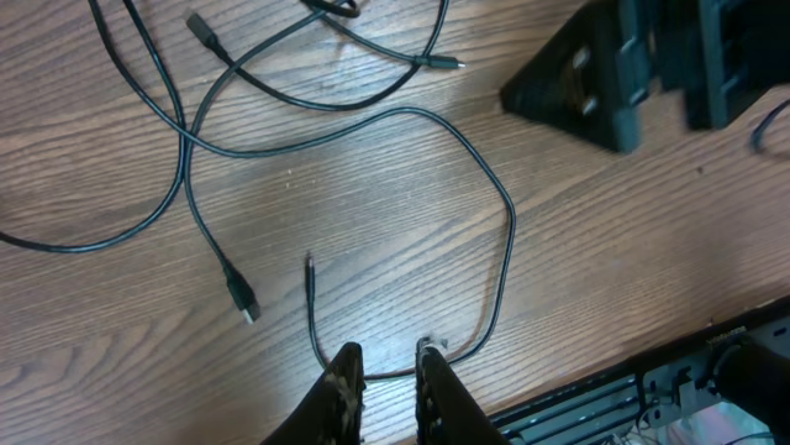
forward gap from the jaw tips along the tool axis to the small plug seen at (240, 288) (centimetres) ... 19.4
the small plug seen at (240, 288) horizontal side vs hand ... left
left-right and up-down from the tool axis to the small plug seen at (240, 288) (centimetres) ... 12.5 to the left and 11.6 down
